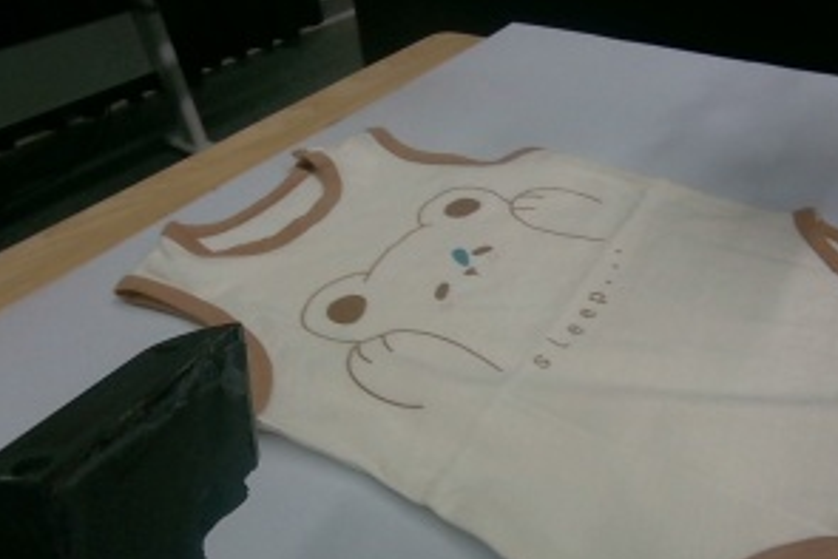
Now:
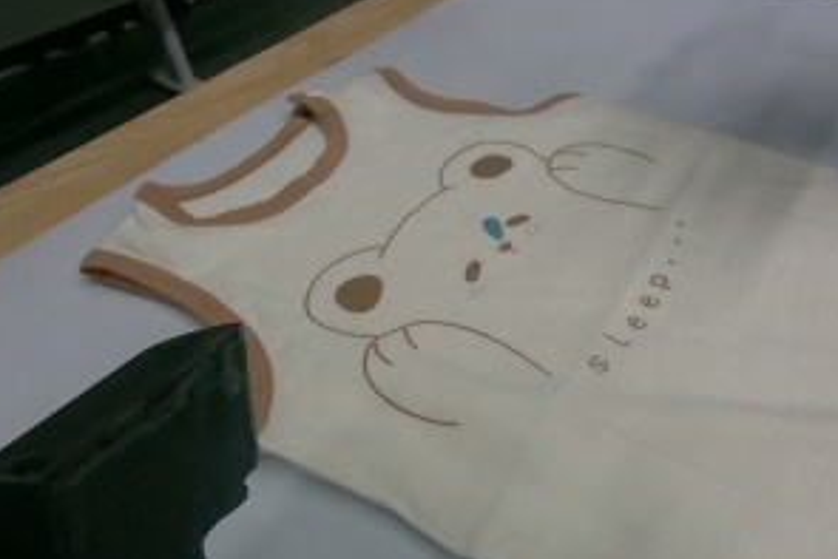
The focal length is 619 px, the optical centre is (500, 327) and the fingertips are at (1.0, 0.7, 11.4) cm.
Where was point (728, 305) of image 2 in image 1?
[653, 315]
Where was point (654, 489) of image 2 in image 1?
[580, 454]
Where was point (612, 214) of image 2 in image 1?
[561, 244]
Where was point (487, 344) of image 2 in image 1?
[450, 347]
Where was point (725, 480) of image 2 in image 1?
[639, 448]
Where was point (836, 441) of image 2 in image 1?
[734, 417]
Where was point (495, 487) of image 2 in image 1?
[450, 453]
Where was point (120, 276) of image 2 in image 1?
[148, 297]
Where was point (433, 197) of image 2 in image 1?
[411, 232]
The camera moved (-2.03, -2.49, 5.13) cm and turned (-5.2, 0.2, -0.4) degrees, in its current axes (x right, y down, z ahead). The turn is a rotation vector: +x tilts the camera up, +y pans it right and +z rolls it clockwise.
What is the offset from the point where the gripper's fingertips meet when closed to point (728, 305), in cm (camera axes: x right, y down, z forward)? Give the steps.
Same point in image 1: (653, 315)
Lens distortion: small
Corrected for the turn = (653, 315) rotated by (5.2, -0.2, 0.4) degrees = (652, 260)
Shift in x = 652 − 728 = -76 px
Pixels from centre = 652 − 500 = 152 px
Depth = (focal length × move right − pixels from centre × move ahead) / shift = (619 × (-2.03) − 152 × 5.13) / (-76) = (-1256.57 − 779.76) / (-76) = -2036.33 / (-76) = 26.8 cm
Right of the camera = (x − centre x) × depth / focal length = (728 − 500) × 26.8 / 619 = 9.9 cm
Down from the camera = (y − centre y) × depth / focal length = (305 − 327) × 26.8 / 619 = -1.0 cm
From the fingertips = (right, down, depth) − fingertips = (9.9, -1.0, 26.8) − (1.0, 0.7, 11.4) = (8.9, -1.7, 15.4) cm
Is that point where the fingertips would close? no
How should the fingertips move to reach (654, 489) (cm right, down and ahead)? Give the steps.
Same point in image 1: (580, 454)
Lens distortion: small
Corrected for the turn = (580, 454) rotated by (5.2, -0.2, 0.4) degrees = (576, 397)
Shift in y = 397 − 489 = -92 px
Pixels from centre = 397 − 327 = 70 px
Depth = (focal length × move down − pixels from centre × move ahead) / shift = (619 × (-2.49) − 70 × 5.13) / (-92) = (-1541.31 − 359.1) / (-92) = -1900.41 / (-92) = 20.7 cm
Right of the camera = (x − centre x) × depth / focal length = (654 − 500) × 20.7 / 619 = 5.1 cm
Down from the camera = (y − centre y) × depth / focal length = (489 − 327) × 20.7 / 619 = 5.4 cm
From the fingertips = (right, down, depth) − fingertips = (5.1, 5.4, 20.7) − (1.0, 0.7, 11.4) = (4.1, 4.7, 9.3) cm
Is that point where the fingertips would close? no
